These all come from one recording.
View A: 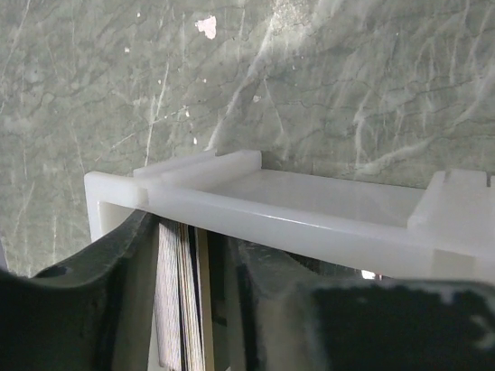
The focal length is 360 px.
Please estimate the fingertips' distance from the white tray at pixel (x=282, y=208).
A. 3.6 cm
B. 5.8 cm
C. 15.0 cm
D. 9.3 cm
B.
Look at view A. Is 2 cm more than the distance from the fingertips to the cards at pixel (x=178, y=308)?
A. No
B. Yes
A.
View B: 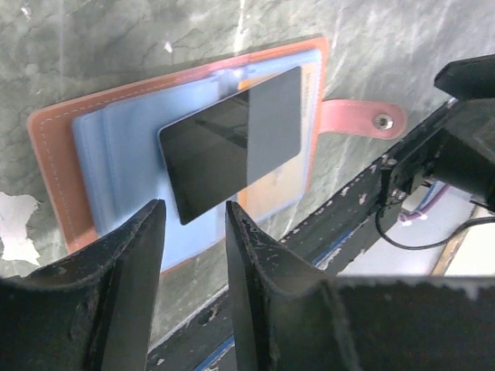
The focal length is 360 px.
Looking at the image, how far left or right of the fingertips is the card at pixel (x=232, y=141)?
right 1.0 cm
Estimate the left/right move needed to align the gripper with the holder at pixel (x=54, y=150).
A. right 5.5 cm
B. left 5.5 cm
B.
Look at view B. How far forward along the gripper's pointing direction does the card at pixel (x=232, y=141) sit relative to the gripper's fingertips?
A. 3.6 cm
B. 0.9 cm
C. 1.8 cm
A.
